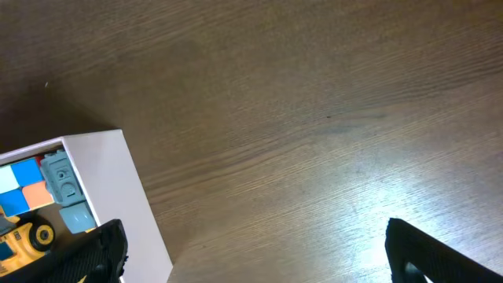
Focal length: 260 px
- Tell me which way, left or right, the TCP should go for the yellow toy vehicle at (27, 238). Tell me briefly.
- Relative to the gripper, the yellow toy vehicle at (27, 238) is on the left.
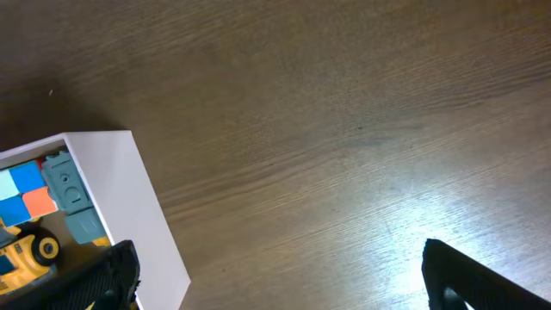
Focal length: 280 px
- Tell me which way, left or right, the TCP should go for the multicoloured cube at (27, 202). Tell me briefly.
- Relative to the gripper, the multicoloured cube at (27, 202) is on the left.
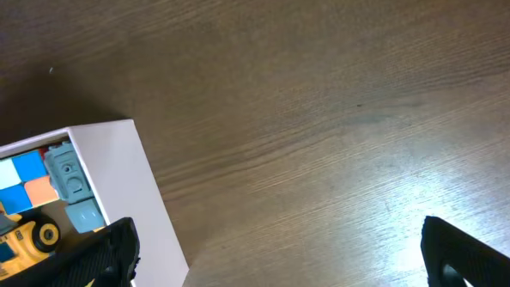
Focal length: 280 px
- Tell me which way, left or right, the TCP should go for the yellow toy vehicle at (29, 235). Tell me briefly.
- Relative to the gripper, the yellow toy vehicle at (29, 235) is on the left.
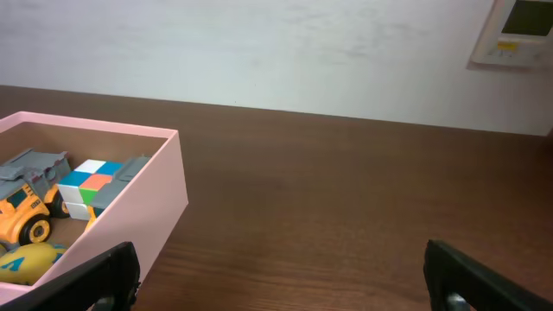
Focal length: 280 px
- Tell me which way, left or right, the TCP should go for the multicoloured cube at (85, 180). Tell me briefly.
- Relative to the gripper, the multicoloured cube at (85, 180) is on the left.
